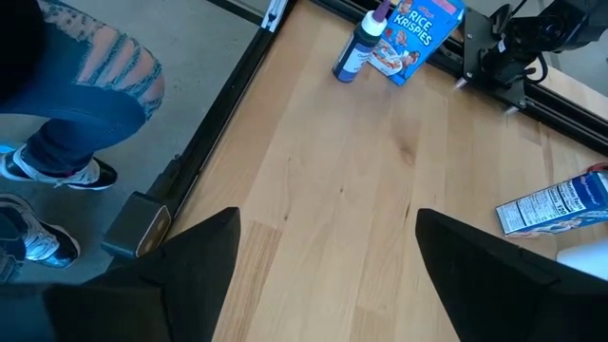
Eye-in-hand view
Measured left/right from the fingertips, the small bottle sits 6.4 centimetres right.
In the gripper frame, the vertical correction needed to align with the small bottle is 7.3 centimetres up.
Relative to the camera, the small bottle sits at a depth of 37.3 centimetres.
